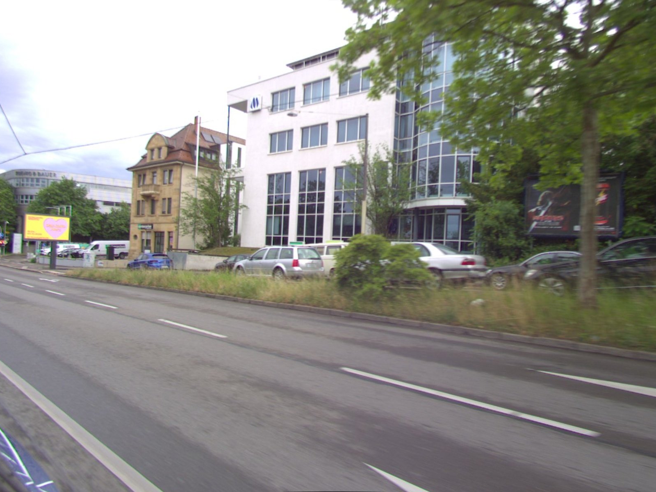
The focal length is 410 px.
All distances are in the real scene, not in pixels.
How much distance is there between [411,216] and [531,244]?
10706 millimetres

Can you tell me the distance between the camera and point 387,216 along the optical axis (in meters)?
25.4

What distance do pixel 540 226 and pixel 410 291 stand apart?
433 inches

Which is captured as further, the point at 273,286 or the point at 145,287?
the point at 145,287

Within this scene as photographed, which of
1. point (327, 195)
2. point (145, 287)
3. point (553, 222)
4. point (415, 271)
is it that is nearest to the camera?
point (415, 271)

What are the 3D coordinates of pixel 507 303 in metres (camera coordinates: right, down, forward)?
(3.60, 1.11, 8.12)

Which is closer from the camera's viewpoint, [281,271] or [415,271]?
[415,271]

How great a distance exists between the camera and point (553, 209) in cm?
1809

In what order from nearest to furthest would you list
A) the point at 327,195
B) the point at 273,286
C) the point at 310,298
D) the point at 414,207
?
the point at 310,298, the point at 273,286, the point at 414,207, the point at 327,195

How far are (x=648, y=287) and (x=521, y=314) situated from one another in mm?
2105

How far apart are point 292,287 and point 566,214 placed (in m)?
13.0

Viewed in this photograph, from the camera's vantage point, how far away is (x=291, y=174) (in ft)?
109

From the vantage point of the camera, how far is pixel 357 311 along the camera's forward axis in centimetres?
1019

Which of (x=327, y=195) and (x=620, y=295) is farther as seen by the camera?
(x=327, y=195)

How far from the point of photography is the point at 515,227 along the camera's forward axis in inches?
736

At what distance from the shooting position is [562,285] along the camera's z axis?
8359 millimetres

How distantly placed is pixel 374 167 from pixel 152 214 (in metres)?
33.1

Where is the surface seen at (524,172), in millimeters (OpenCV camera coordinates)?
(8896, -3222, 18361)

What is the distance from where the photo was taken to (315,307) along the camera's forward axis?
11254 millimetres

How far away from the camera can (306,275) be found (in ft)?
40.8

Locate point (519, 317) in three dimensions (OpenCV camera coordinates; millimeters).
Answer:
(3669, 1330, 7767)

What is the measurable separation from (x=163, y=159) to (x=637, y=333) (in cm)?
4796

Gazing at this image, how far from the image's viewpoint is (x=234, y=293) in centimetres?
1435
